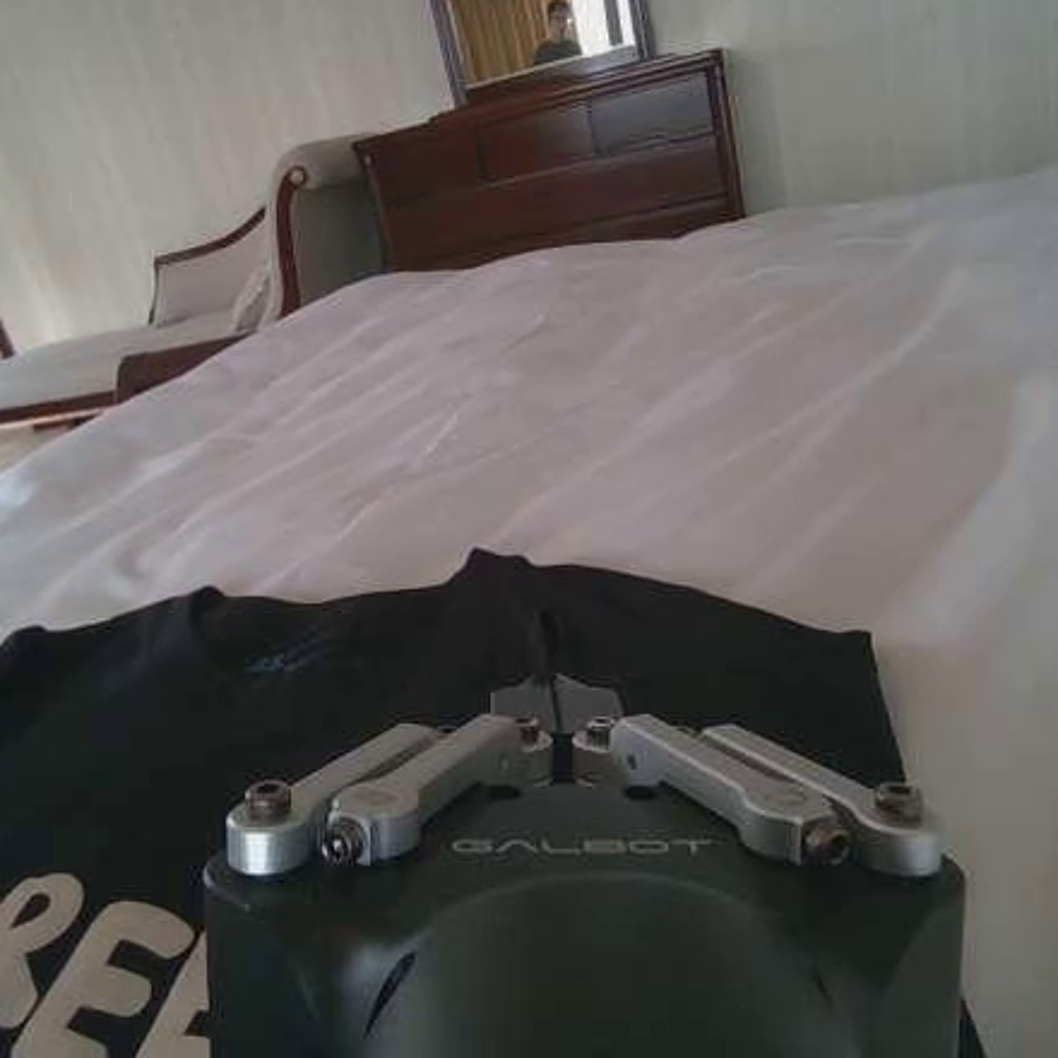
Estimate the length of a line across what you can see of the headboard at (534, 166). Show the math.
Real span ≈ 111.8 cm
Edge pixels: (370, 191), (731, 137)
Span in the image = √((731 − 370)² + (191 − 137)²) = 365 px
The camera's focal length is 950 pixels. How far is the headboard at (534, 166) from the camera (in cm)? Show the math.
Depth = focal length × real span ÷ span in the image = 950 × 111.8 ÷ 365 = 291.0 cm
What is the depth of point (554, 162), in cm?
282.8
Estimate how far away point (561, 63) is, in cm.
312.0
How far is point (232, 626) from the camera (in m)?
0.471
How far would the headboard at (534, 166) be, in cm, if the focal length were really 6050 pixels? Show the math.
Depth = focal length × real span ÷ span in the image = 6050 × 111.8 ÷ 365 = 1853.1 cm
